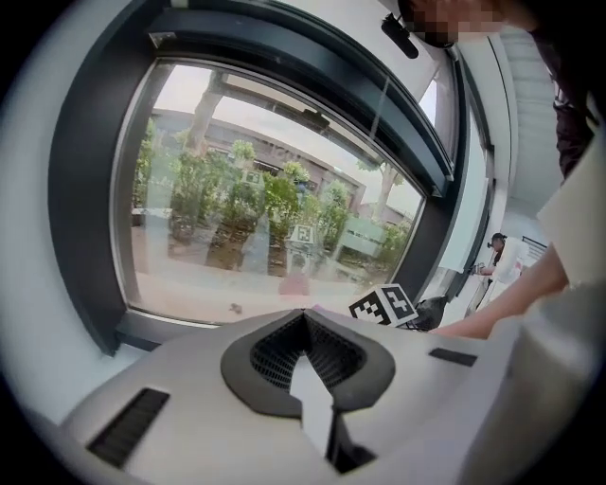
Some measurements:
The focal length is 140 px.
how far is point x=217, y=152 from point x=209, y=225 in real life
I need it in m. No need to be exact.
0.15 meters.
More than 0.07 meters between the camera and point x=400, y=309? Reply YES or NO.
YES.
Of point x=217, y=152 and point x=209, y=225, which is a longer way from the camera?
Point x=209, y=225.
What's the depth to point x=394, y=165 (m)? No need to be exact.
0.32 meters.
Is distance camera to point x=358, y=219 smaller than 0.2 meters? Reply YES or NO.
NO.
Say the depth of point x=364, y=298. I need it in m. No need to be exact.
0.19 meters.
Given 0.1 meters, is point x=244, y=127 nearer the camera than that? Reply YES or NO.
NO.
